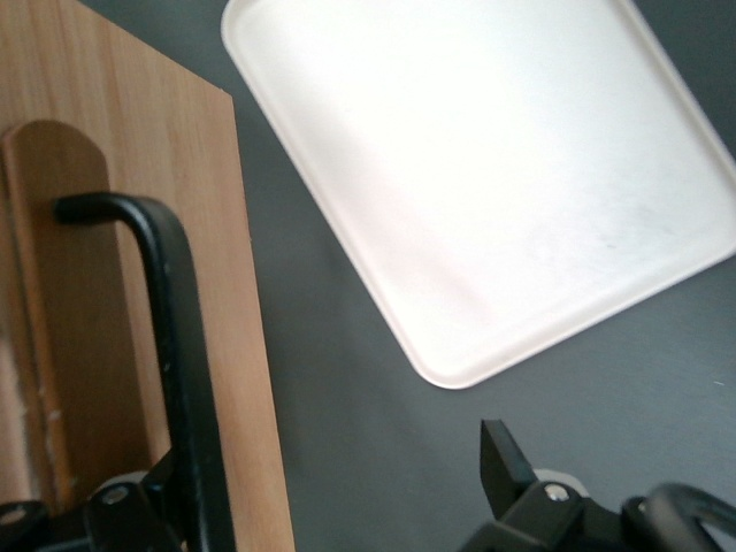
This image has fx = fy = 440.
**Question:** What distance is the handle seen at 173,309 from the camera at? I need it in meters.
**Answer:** Its depth is about 0.113 m.

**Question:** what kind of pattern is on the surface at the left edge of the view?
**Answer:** It has a light brown wood grain pattern.

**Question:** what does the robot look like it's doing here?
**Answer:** It seems to be gripping or reaching for the black handle on the wooden object, though one frame doesn't show whether it's opening or moving it.

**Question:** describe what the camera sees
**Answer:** A white tray with rounded corners lies on a dark grey surface, next to a wooden object with a black bar handle, with black gripper parts along the bottom edge.

